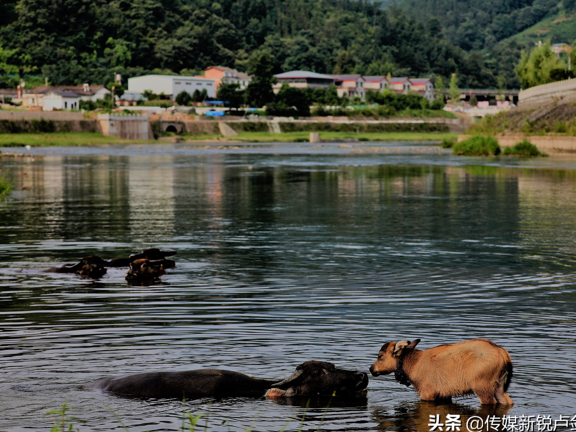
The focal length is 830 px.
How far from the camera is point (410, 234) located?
79.8 feet

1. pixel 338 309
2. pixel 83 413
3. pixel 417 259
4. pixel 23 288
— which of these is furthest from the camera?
pixel 417 259

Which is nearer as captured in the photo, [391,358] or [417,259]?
[391,358]

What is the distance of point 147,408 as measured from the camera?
8453 millimetres

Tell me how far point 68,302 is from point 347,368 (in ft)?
21.8

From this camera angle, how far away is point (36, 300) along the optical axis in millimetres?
14701

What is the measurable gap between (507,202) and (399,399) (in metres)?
26.7

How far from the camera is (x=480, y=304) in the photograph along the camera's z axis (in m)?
14.0

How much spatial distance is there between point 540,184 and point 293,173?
766 inches

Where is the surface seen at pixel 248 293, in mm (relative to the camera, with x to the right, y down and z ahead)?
(-728, 1418, 15175)

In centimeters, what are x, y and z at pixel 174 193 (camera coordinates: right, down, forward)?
(-564, -113, 4147)

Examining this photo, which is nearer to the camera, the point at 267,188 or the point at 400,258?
the point at 400,258

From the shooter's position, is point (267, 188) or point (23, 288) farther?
point (267, 188)

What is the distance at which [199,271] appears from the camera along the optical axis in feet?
58.9

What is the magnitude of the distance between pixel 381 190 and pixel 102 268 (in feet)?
86.6

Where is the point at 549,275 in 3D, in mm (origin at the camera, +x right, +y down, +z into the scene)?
(5335, 1217, 17074)

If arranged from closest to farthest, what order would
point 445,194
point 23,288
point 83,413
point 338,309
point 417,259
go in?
point 83,413, point 338,309, point 23,288, point 417,259, point 445,194

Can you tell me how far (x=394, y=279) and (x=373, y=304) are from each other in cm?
283

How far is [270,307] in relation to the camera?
13.8m

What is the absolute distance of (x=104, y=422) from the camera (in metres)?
8.04

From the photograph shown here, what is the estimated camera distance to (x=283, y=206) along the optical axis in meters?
33.7

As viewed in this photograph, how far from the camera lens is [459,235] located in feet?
78.6

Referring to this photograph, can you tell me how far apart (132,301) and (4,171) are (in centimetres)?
4950
